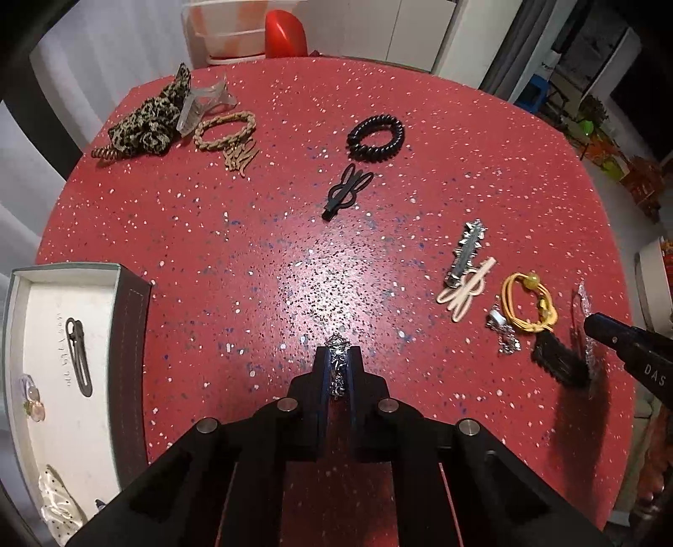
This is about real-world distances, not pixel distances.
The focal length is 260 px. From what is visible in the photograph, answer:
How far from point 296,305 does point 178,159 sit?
6.67 inches

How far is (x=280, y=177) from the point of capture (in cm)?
17.5

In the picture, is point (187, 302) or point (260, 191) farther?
point (260, 191)

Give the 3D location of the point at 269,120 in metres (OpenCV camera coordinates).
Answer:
(-0.062, -0.153, 0.195)

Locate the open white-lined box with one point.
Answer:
[63,358]

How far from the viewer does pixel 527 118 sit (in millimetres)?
267

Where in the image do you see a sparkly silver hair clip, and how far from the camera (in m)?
(337, 370), 0.125 m

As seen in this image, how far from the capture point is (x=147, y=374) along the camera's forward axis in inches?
4.93

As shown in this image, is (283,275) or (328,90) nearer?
(283,275)

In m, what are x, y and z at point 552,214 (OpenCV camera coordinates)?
(0.228, -0.079, 0.200)

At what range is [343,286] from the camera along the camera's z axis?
6.08 inches

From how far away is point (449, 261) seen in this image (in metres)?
0.167

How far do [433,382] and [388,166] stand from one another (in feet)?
0.524

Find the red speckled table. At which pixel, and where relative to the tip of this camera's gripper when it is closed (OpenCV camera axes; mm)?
[294, 252], offset (-27, -57, 28)

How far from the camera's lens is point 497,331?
155 mm

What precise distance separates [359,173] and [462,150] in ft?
0.393

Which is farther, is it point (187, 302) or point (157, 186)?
point (157, 186)

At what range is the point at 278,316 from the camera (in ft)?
0.477

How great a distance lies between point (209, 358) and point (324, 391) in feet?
0.272

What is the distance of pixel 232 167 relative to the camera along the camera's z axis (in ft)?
0.569

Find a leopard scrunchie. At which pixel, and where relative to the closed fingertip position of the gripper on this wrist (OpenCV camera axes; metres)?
(147, 122), offset (-0.175, -0.187, 0.022)
